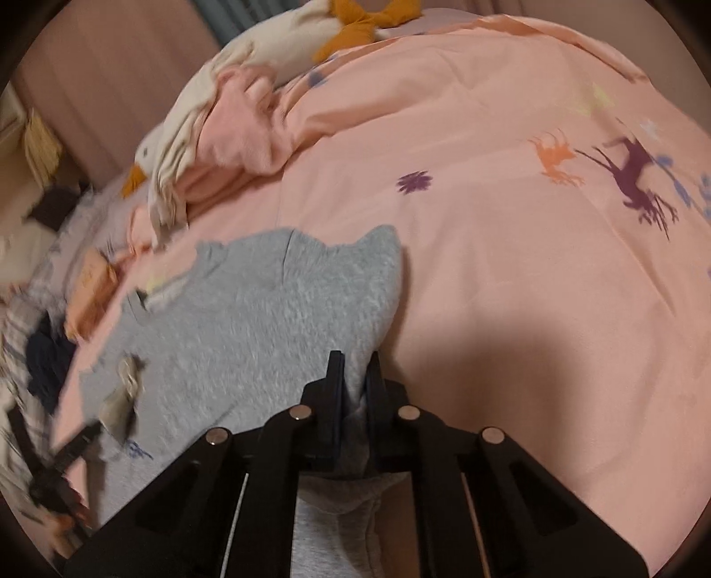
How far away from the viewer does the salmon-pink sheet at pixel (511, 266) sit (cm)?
13.0 centimetres
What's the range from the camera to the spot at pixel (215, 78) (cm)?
22.9 centimetres
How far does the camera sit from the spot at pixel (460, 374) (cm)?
11.4 centimetres
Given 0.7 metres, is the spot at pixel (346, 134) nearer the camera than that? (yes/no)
Yes
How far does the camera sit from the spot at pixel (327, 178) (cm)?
24.4 centimetres
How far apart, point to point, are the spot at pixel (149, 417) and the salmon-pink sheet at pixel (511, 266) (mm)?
280 millimetres
